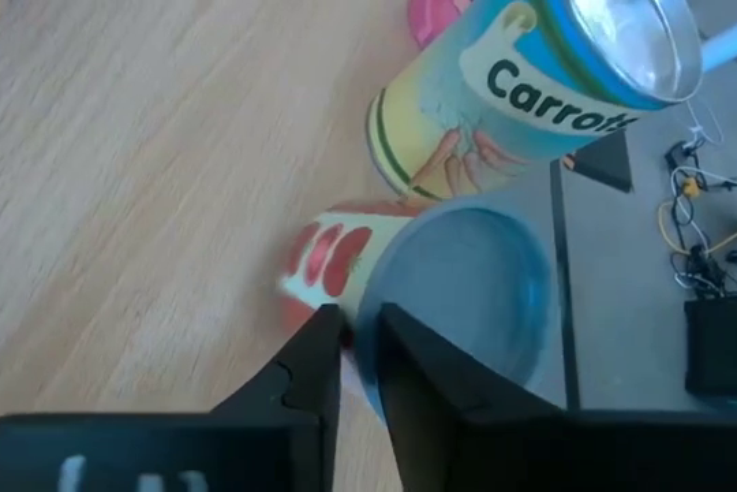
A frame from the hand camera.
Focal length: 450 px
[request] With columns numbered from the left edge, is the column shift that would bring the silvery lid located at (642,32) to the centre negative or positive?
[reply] negative
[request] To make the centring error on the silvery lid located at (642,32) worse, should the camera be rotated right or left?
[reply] left
